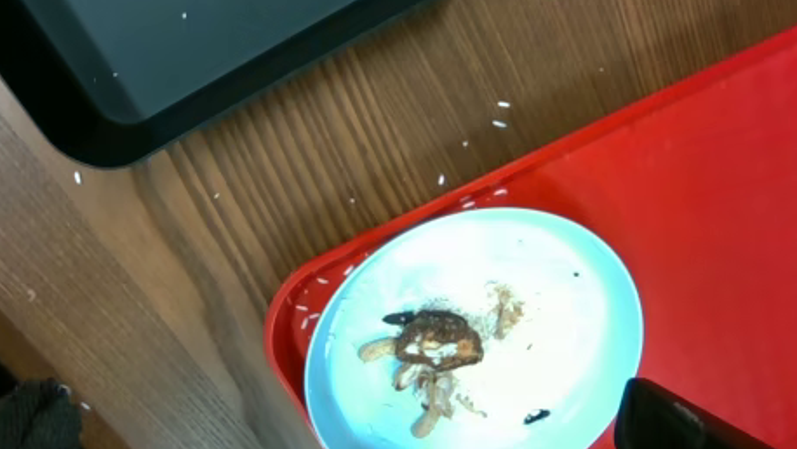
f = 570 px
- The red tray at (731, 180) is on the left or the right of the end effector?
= right
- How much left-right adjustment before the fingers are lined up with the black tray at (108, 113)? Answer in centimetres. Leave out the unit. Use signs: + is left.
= 11
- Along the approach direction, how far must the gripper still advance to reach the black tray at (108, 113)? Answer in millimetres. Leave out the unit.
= 173
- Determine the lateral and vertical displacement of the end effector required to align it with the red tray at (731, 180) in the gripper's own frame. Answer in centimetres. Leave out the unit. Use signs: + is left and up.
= [-21, -5]
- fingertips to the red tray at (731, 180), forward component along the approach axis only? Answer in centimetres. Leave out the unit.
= 21
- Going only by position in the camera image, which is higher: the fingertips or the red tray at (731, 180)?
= the red tray at (731, 180)
